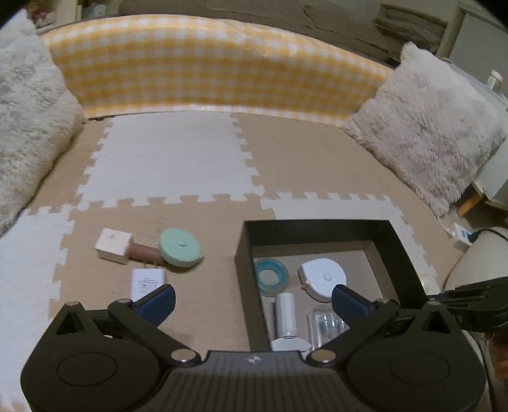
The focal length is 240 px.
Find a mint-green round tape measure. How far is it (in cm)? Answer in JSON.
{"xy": [180, 248], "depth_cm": 25.0}
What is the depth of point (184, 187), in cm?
33.9
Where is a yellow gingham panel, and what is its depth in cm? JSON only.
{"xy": [206, 63], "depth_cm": 39.1}
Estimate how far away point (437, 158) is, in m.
0.410
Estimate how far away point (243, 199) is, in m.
0.346
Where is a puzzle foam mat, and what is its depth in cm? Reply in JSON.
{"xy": [168, 158], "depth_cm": 37.3}
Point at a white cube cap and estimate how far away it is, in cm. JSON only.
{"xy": [113, 245], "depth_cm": 23.5}
